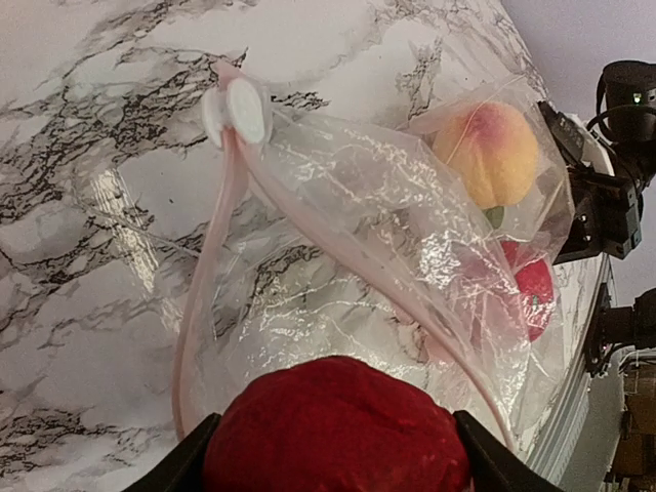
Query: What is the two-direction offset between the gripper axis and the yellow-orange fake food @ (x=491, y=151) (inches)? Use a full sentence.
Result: The in-plane displacement from the gripper axis to the yellow-orange fake food @ (x=491, y=151) amounts to 3.3 inches right and 2.6 inches up.
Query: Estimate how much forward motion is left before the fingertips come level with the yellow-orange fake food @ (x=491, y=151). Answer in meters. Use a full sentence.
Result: The remaining forward travel before the fingers are even with the yellow-orange fake food @ (x=491, y=151) is 0.113 meters.
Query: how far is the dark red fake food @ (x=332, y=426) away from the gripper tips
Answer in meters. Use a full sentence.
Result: The gap between the jaw tips and the dark red fake food @ (x=332, y=426) is about 0.033 meters.
